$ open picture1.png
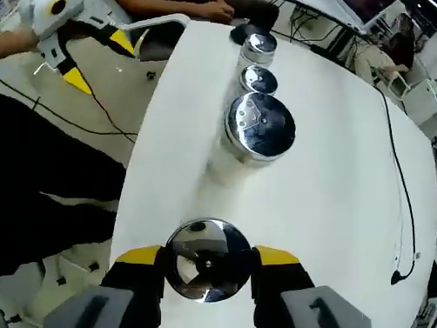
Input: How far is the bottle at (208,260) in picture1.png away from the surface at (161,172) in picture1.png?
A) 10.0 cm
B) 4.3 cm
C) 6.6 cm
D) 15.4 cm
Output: D)
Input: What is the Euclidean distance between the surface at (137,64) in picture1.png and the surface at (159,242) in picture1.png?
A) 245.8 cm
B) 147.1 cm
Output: B)
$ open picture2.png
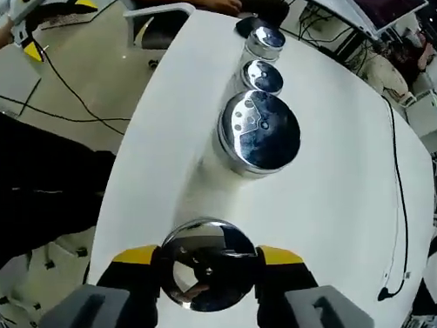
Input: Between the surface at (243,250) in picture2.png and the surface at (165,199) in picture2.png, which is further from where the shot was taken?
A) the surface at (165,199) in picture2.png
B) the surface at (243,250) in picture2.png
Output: A)
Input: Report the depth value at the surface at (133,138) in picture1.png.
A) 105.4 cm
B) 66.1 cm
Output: A)
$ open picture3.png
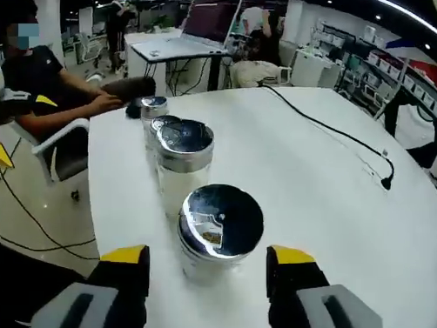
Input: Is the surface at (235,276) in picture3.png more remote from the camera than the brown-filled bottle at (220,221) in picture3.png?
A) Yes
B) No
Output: A)
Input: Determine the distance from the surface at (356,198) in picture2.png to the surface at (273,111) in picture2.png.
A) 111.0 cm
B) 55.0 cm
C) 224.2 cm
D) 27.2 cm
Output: D)
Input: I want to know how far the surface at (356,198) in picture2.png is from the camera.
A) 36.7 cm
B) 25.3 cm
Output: B)
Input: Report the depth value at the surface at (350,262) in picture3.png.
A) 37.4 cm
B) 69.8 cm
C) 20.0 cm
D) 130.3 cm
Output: C)
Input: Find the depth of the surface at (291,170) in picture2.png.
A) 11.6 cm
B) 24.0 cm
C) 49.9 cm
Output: B)
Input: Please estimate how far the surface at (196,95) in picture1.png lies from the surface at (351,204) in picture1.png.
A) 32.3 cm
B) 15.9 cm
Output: A)
